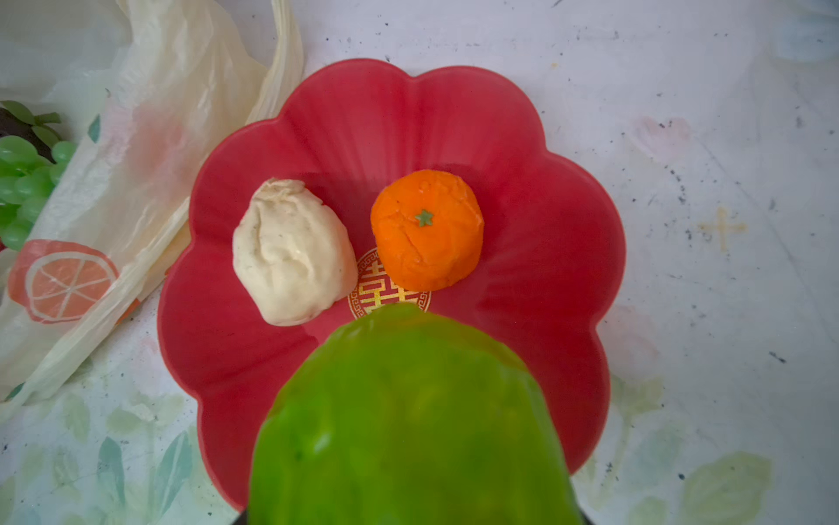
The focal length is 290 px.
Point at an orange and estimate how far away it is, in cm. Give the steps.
Position in the image: (427, 230)
Opposite edges: (376, 245), (482, 215)
Apparent size = √((482 - 376)² + (245 - 215)²) = 110 px
Physical size ≈ 6.0 cm
Depth = focal length × physical size / apparent size = 290 × 6.0 / 110 = 15.8 cm
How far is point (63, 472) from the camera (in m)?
0.22
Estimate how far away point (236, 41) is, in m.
0.19
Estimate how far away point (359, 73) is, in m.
0.18
